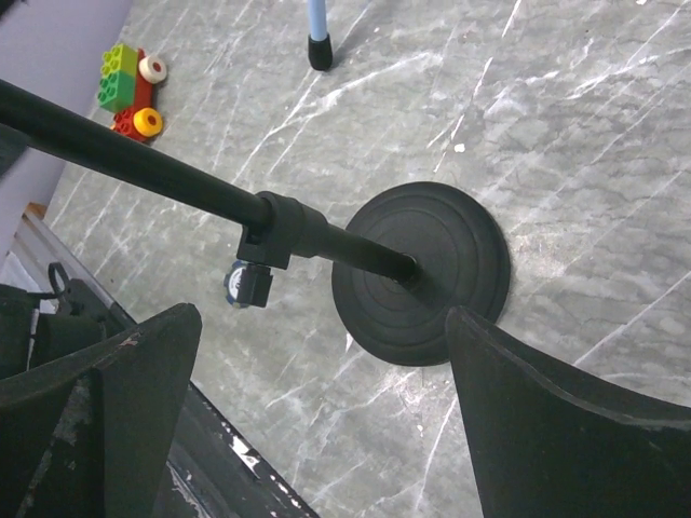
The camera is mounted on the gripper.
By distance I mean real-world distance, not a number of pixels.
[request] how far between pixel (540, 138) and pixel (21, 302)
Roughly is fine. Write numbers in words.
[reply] Four hundred eleven millimetres.
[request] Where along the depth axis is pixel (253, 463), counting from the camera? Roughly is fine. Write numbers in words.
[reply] Three hundred forty-three millimetres.
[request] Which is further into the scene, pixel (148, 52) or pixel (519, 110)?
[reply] Pixel (148, 52).
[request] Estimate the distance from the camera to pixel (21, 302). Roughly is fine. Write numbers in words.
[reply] Three hundred eighty millimetres.
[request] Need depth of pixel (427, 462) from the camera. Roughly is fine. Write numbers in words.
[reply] Two hundred seventy-three millimetres.
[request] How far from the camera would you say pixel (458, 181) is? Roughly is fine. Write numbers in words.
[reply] Two hundred ninety-six millimetres.
